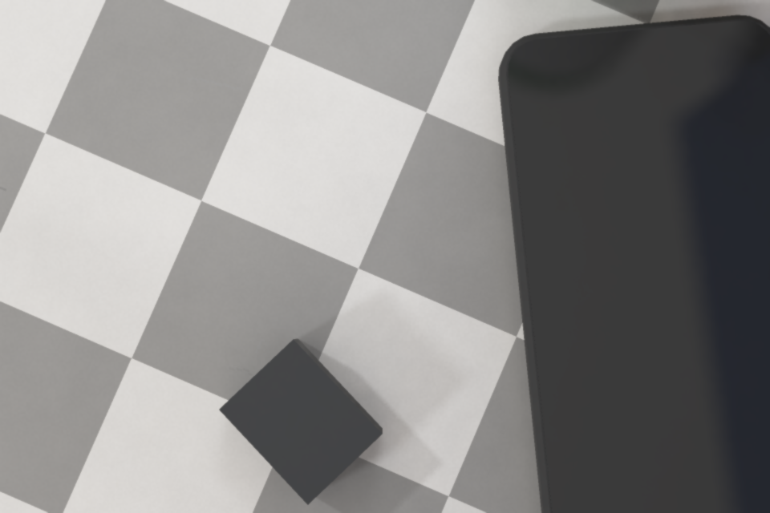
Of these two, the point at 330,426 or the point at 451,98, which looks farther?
the point at 451,98

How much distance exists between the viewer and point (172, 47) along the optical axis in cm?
32.9

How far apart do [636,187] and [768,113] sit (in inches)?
1.58

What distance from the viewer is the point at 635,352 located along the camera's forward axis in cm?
31.6

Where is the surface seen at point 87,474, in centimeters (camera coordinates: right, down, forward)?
(-7.9, 5.8, 32.2)

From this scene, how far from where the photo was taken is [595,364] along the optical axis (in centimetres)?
31.6

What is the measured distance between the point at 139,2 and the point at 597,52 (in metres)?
0.124

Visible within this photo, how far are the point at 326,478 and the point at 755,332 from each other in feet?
0.384

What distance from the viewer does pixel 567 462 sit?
1.031 feet

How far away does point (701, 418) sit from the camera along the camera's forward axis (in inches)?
12.40

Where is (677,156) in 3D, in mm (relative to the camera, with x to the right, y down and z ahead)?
(77, -26, 319)

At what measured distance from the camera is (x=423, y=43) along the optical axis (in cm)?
32.9

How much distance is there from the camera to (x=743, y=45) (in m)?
0.321

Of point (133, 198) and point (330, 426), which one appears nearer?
point (330, 426)

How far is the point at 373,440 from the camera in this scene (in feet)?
1.000

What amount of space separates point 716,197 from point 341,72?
105mm
